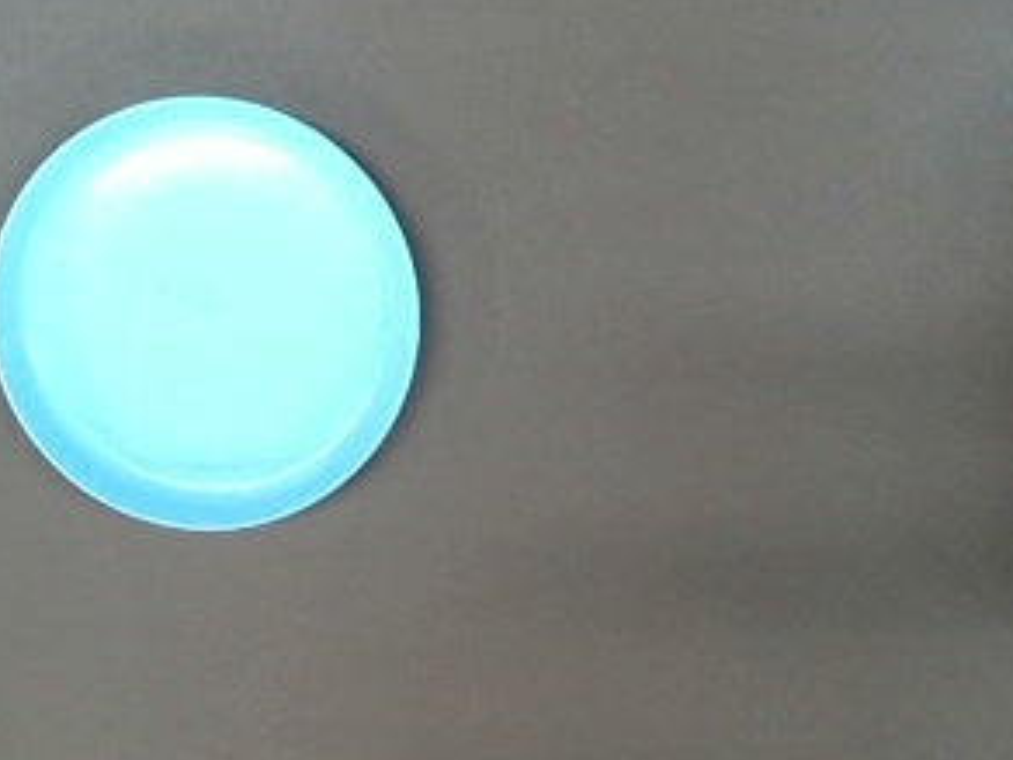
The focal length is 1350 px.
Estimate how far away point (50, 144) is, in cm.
58.2
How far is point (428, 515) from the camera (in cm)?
61.0
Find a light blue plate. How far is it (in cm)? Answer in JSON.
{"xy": [199, 279], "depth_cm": 58.7}
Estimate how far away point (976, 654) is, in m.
0.619
